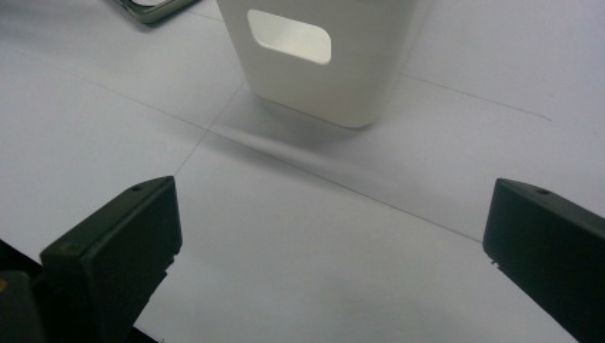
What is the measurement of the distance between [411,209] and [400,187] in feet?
0.04

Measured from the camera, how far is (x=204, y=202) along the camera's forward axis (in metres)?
0.18

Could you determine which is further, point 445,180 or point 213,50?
point 213,50

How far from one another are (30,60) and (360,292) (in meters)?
0.29

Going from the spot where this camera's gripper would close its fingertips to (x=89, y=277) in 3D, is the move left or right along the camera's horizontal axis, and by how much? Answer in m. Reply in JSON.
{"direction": "left", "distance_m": 0.048}

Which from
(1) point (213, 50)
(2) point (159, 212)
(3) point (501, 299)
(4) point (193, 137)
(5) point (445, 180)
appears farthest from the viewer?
(1) point (213, 50)

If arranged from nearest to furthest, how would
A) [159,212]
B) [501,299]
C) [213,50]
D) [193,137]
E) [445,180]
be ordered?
[159,212] → [501,299] → [445,180] → [193,137] → [213,50]

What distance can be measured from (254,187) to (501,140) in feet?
0.49

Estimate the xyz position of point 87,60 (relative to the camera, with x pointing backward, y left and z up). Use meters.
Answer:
(-0.235, 0.163, 0.084)

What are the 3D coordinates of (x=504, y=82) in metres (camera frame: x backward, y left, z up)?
(-0.203, -0.134, 0.059)

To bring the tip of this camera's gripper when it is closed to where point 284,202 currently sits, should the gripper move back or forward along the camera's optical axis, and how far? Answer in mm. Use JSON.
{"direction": "forward", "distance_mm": 61}

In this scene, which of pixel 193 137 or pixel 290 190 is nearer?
pixel 290 190

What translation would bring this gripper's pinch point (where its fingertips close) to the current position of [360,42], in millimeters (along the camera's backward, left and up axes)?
(-13, -15, 59)

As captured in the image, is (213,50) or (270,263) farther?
(213,50)

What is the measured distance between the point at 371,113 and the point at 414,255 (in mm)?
79

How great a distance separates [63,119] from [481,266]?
271 millimetres

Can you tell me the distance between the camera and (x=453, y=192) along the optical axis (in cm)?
17.1

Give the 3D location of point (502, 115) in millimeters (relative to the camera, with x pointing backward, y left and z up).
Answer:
(-191, -125, 35)

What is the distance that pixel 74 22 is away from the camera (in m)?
0.26

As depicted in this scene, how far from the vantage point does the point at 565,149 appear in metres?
0.18

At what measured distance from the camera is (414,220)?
0.541ft

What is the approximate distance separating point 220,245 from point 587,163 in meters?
0.21

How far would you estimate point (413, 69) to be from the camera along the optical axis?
0.21 metres

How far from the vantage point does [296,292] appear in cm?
15.2

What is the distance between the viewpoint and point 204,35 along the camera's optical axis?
24.0cm

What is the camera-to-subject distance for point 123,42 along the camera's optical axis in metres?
0.24

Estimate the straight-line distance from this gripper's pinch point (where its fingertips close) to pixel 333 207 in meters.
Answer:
0.06
